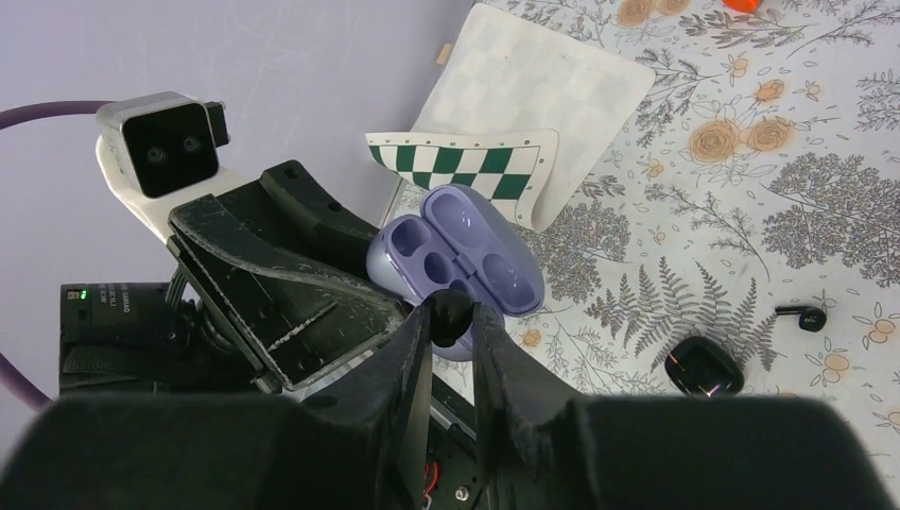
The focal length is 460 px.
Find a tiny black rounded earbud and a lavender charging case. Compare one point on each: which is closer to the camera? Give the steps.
Tiny black rounded earbud: at (811, 313), depth ≈ 32.3 cm
Lavender charging case: at (454, 249), depth ≈ 18.2 cm
Compare the depths: 18.2 < 32.3
Answer: lavender charging case
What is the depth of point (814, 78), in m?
0.360
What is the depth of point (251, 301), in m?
0.212
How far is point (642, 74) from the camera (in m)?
0.459
